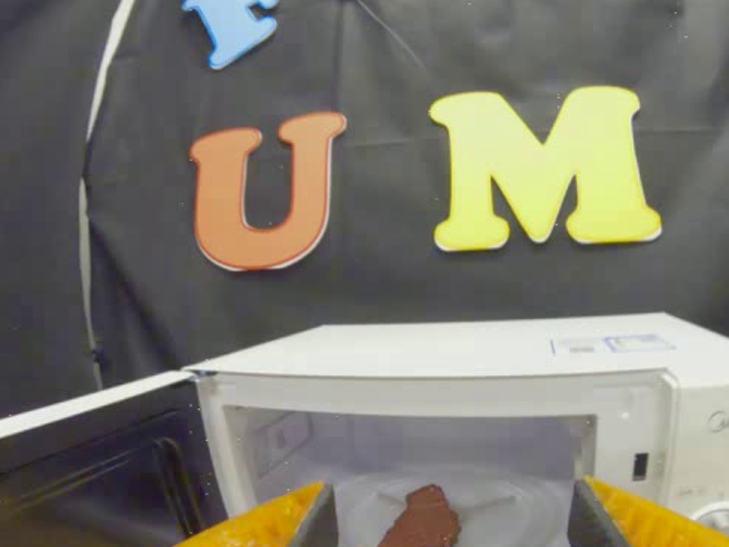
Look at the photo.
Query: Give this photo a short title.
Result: Gripper at an open microwave
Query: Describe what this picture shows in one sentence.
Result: A gripper with orange-yellow fingers faces an open white microwave with a brown object inside, in front of a black backdrop with colourful letters on it.
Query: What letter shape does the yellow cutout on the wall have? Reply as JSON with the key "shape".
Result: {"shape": "M"}
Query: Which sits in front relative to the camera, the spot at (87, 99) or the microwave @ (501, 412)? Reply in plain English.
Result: The nearer one is the microwave @ (501, 412).
